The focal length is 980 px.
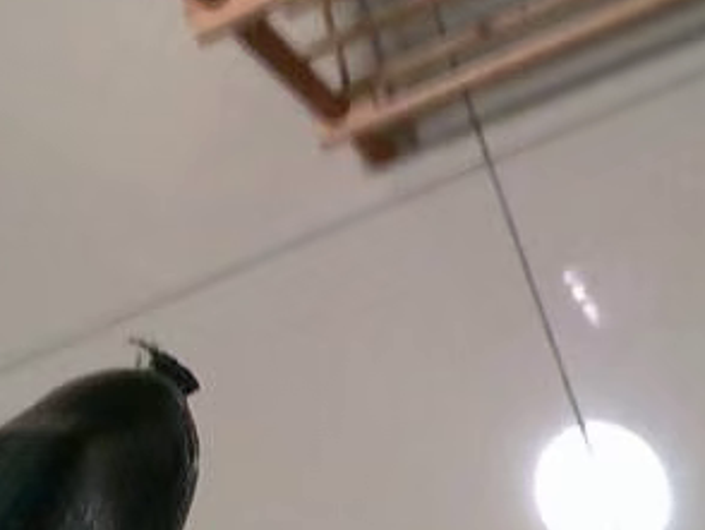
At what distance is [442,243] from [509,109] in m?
0.127

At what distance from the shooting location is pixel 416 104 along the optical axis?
2.575 feet

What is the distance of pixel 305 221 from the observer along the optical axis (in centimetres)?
86.9

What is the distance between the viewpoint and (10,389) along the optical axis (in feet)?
3.096

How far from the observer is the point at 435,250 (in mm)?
819

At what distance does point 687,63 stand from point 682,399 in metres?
0.269

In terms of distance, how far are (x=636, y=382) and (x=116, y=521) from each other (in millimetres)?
698

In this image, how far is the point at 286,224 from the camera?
0.875m

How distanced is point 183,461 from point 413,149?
75.2 cm

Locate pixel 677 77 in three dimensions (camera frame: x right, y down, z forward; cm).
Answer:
(26.2, -15.0, 76.8)

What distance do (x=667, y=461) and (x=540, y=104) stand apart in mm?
309

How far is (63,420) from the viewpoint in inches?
3.17

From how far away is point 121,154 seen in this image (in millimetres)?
943

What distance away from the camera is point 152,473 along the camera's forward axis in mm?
90

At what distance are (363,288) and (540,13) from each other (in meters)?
0.272

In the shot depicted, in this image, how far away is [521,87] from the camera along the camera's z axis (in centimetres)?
81.3

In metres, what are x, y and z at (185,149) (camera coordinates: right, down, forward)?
(-0.155, -0.107, 0.922)

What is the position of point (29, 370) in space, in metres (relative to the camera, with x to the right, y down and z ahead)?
(-0.307, 0.101, 0.939)
